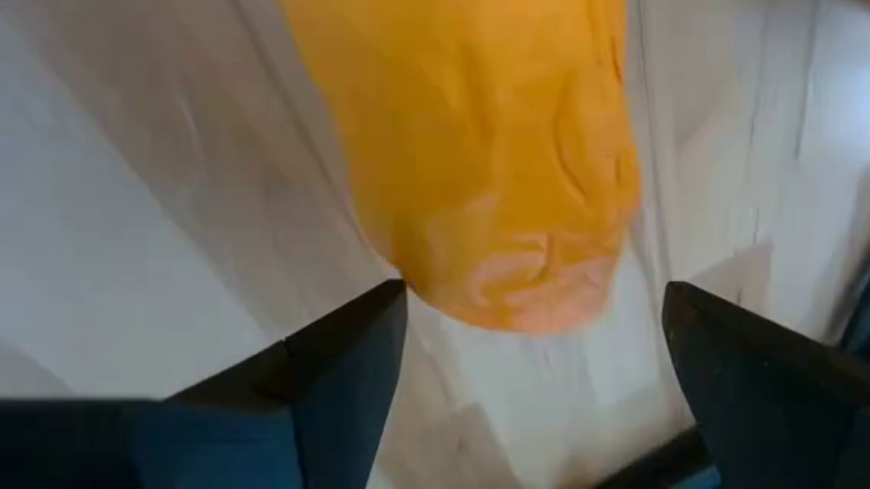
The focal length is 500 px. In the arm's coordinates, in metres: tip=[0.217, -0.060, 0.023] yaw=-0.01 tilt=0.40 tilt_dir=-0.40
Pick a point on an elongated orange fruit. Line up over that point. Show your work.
Elongated orange fruit: pixel (460, 31)
Spot straight below the gripper: (538, 301)
Gap right in the image ≈ -0.016 m
Gap up in the image ≈ 0.057 m
Image right, in the arm's axes = (cos(yaw), sin(yaw)) = (cos(-0.01), sin(-0.01)) = (1.000, -0.010)
Image up, in the arm's axes = (-sin(yaw), cos(yaw)) = (0.010, 1.000)
Move = gap right · image right + gap up · image up = -0.016 · (1.000, -0.010) + 0.057 · (0.010, 1.000) = (-0.015, 0.057) m
Target = tip + move = (0.217, -0.060) + (-0.015, 0.057) = (0.202, -0.003) m
Distance to move = √((-0.015)² + 0.057²) = 0.059 m
Lined up to begin with (within 0.02 m)? 0.059 ≥ 0.02, so no
